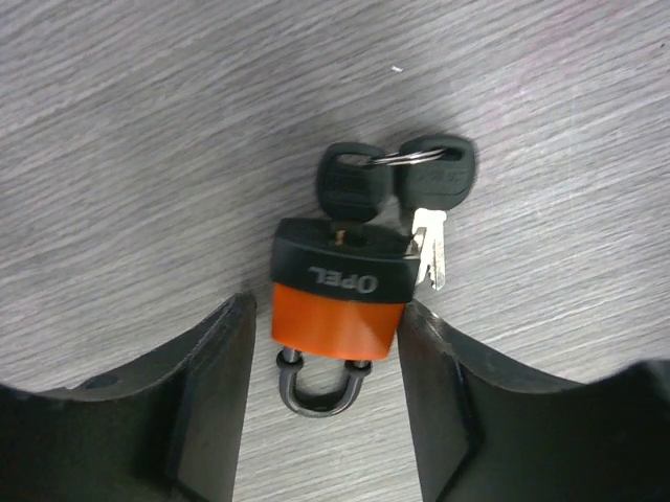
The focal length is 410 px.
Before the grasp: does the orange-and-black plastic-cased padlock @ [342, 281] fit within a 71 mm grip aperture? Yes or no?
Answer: yes
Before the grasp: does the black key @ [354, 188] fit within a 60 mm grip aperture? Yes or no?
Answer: yes
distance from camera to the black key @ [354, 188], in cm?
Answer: Roughly 12.5 cm from the viewpoint.
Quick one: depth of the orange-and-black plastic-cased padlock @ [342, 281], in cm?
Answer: Its depth is about 12.0 cm.
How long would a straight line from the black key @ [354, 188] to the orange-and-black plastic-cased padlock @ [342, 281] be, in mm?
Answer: I'd say 28 mm.
